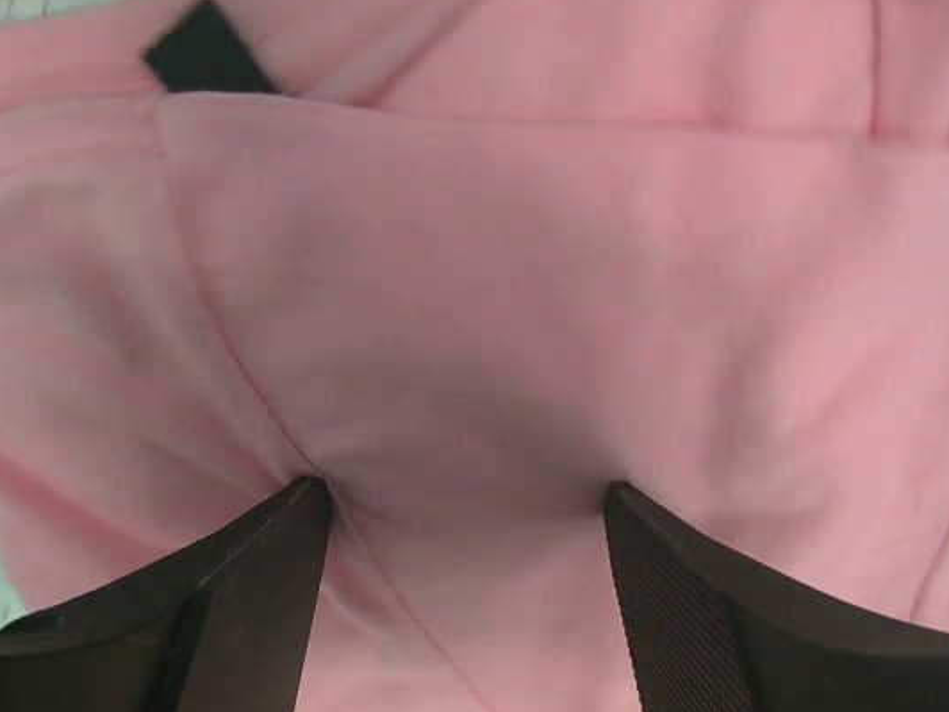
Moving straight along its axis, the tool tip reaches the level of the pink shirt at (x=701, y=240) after 2.3 cm.
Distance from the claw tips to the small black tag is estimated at 9.4 cm.
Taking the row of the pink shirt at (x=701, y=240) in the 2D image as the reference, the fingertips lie below it.
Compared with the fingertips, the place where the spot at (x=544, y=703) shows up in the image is lower.
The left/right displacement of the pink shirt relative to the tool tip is 4.4 cm to the right.
